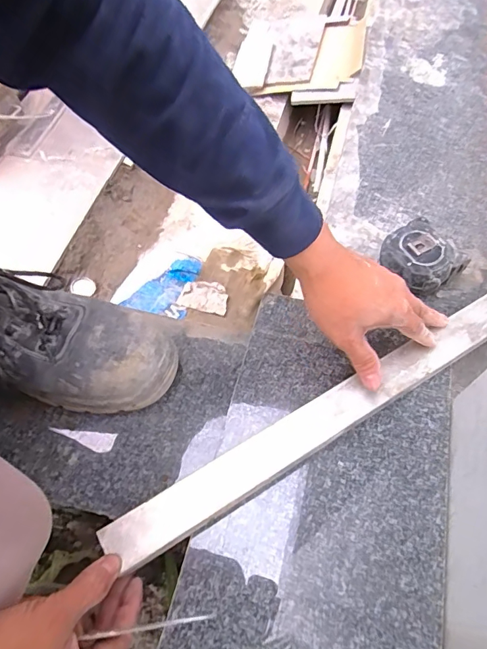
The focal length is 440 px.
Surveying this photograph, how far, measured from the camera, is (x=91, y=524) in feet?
1.50

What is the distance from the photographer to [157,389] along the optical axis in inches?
16.76

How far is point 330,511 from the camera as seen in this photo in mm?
375

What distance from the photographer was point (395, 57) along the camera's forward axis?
801 millimetres

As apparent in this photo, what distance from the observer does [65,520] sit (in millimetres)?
466

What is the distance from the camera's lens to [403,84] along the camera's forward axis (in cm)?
74.7

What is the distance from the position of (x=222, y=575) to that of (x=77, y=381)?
8.14 inches

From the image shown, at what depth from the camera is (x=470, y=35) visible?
857 mm

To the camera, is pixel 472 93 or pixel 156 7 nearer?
pixel 156 7

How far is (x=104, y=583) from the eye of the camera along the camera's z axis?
31.8cm

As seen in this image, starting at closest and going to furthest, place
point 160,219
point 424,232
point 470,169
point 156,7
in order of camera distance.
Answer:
point 156,7 < point 424,232 < point 470,169 < point 160,219

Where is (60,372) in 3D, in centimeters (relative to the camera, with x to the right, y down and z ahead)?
(-16.1, 4.4, 40.4)

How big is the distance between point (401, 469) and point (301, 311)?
19.4cm

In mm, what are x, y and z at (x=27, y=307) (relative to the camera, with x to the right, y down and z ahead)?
(-188, -14, 405)

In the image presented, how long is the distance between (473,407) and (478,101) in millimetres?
620

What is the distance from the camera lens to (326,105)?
246.1cm

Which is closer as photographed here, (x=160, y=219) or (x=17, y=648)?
(x=17, y=648)

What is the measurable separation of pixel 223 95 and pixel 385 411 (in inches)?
12.14

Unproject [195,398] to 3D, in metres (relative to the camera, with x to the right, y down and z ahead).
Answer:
(-0.048, 0.076, 0.454)

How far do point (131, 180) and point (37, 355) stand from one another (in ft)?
5.90

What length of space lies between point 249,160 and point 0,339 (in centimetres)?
26.2

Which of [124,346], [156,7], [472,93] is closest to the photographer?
[156,7]

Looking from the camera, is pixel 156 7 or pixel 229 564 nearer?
pixel 156 7
